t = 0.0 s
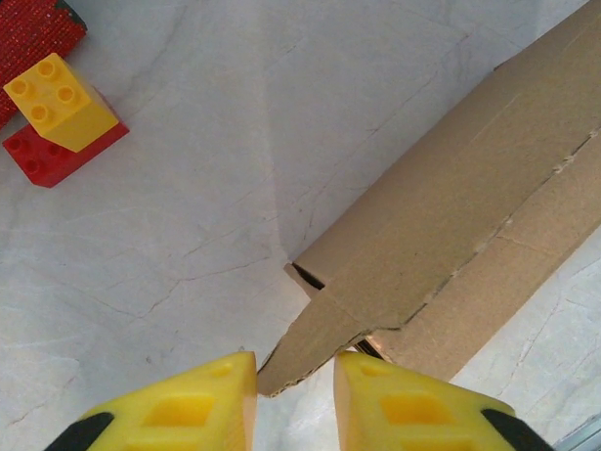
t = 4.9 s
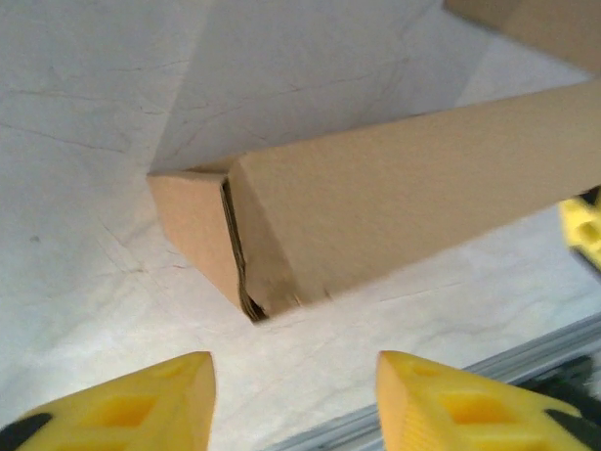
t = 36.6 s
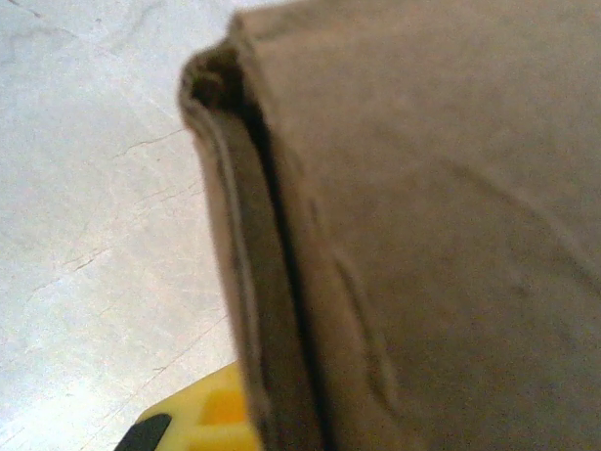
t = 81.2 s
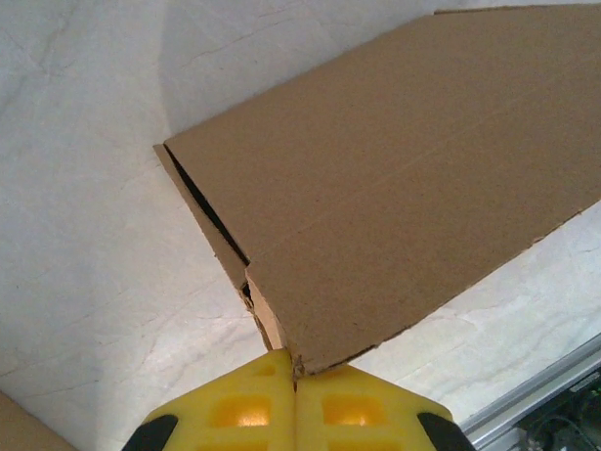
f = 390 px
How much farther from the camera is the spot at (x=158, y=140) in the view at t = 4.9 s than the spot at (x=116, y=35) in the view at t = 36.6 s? 3 cm.
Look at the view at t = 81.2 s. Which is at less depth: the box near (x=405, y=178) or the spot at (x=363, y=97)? The box near (x=405, y=178).
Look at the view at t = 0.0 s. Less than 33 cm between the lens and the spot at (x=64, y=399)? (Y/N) Y.
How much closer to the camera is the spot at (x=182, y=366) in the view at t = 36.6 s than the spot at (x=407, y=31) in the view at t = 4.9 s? 5 cm.
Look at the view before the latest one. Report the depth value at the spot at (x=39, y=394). 18 cm.
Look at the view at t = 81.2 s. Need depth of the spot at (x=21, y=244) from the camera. 20 cm.
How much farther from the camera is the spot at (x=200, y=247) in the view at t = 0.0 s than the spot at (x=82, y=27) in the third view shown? 8 cm.
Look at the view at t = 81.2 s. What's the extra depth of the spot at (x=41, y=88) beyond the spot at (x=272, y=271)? 9 cm.
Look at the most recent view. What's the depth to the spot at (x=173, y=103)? 22 cm.
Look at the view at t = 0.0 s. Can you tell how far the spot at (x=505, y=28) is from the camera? 28 cm.
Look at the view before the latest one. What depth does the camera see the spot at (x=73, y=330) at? 18 cm.
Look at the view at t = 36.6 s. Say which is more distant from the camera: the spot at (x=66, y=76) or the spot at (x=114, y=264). The spot at (x=114, y=264).
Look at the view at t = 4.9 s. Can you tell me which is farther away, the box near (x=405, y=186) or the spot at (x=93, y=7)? The spot at (x=93, y=7).
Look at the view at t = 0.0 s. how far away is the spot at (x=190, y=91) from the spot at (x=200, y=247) 10 cm.
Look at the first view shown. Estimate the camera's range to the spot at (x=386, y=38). 27 cm.
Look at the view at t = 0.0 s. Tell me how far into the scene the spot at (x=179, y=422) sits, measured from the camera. 7 cm.
